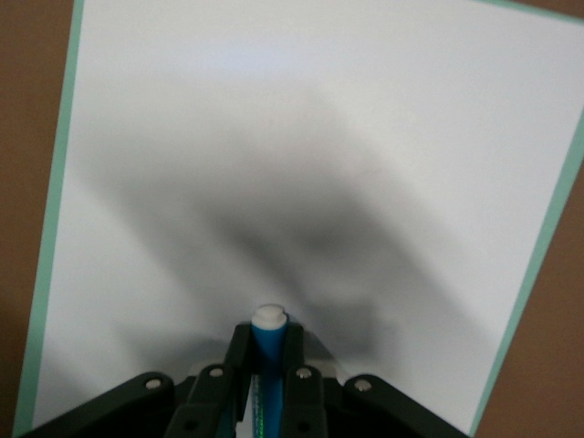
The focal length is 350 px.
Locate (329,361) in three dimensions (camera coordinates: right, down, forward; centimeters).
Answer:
(1.7, 6.6, 16.5)

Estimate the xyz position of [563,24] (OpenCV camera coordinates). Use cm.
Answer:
(10.7, -7.8, 14.0)

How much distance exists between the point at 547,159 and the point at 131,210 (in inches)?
7.17

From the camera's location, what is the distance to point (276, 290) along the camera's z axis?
0.529ft

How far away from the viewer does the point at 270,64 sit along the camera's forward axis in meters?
0.147

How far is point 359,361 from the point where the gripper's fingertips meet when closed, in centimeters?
4.2

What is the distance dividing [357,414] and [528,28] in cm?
15.9

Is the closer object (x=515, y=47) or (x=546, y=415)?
(x=515, y=47)

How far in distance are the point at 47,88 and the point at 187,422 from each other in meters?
0.151

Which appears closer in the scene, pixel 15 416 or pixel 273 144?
pixel 273 144

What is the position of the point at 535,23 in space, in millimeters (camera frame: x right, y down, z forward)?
(96, -79, 140)

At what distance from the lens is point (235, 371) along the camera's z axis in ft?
0.398

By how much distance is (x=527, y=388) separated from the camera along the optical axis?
164 mm

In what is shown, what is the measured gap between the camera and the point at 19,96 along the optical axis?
155 mm

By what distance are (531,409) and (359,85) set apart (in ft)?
0.556

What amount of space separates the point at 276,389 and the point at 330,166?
9.9 cm

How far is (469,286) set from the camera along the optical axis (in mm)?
157

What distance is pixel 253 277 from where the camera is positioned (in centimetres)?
16.1

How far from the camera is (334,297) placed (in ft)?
0.527

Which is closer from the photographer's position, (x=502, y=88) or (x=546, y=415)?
(x=502, y=88)

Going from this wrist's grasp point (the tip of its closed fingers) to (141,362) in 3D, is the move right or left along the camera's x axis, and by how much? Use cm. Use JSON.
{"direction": "left", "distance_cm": 6.3}

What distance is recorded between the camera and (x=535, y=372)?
163 millimetres

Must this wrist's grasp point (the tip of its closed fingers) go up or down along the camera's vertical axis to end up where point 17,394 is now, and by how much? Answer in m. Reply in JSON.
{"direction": "down", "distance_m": 0.028}

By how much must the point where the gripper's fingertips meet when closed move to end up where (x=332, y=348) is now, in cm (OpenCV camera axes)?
(2.9, 0.0, 0.1)

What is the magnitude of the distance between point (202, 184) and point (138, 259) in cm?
4.7
